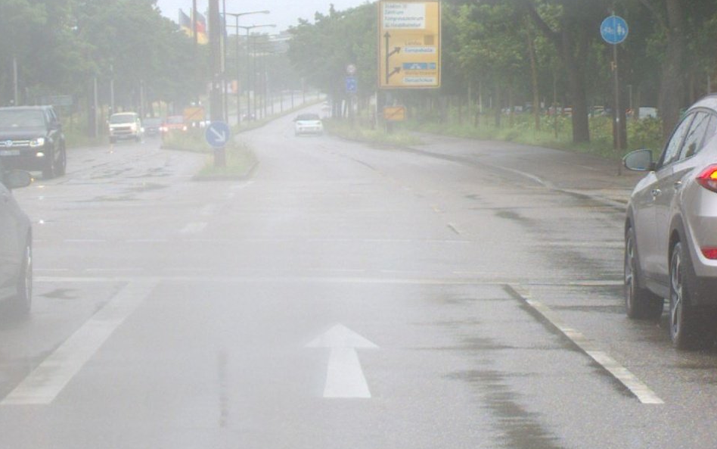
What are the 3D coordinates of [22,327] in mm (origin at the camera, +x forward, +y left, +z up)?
(16251, 2099, -638)

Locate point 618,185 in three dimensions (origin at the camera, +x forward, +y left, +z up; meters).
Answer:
(15.75, -1.58, 0.23)

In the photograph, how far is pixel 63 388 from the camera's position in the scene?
14.1 metres

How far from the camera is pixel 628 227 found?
15.8 metres

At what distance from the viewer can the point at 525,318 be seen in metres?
19.0

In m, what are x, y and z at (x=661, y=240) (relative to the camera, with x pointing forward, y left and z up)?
(18.72, -2.19, -0.12)

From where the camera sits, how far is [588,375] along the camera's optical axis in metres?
14.4

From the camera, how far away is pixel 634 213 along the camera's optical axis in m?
15.9

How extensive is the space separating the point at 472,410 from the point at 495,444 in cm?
135

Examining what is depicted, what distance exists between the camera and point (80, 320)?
18.6m

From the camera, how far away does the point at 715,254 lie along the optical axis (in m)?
15.8

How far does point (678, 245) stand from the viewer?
1592cm

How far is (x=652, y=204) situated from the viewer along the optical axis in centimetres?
1583
